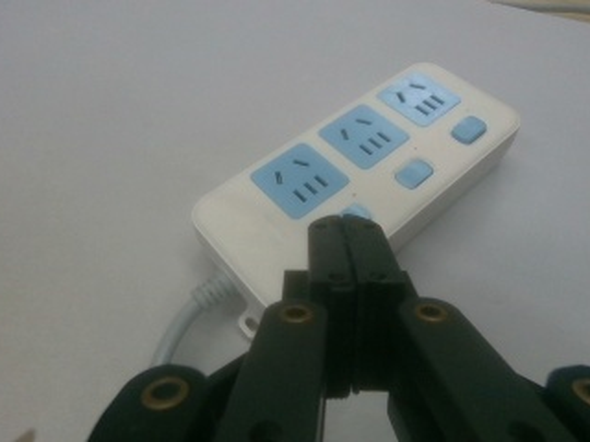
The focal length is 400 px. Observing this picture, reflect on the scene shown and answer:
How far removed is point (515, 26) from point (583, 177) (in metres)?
0.147

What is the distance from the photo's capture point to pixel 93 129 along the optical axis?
24.8cm

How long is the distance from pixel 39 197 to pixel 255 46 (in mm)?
173

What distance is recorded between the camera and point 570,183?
21.6cm

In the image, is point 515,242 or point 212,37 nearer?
point 515,242

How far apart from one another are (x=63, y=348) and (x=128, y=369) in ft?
0.102

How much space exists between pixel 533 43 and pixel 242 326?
28.6cm

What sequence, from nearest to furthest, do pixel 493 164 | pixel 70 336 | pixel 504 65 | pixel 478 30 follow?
pixel 70 336, pixel 493 164, pixel 504 65, pixel 478 30

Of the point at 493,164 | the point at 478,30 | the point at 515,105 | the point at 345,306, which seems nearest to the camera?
the point at 345,306

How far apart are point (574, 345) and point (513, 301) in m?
0.029

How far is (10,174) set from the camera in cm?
23.0

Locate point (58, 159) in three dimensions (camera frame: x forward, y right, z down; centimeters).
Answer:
(23.5, -13.8, -3.6)

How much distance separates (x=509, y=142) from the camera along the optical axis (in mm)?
207

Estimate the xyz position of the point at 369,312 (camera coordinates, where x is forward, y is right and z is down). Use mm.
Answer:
(80, 15, 18)

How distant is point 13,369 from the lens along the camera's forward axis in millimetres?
171

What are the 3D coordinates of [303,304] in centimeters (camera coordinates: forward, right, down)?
(7.5, 0.2, 1.6)

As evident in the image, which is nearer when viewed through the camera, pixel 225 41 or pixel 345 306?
pixel 345 306

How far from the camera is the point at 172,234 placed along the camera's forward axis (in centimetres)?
20.5

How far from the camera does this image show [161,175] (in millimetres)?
227

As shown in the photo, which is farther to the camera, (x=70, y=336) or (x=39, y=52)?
(x=39, y=52)

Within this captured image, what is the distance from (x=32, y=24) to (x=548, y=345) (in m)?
0.400

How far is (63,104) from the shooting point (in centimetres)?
26.1

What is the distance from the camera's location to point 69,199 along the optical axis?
219 mm
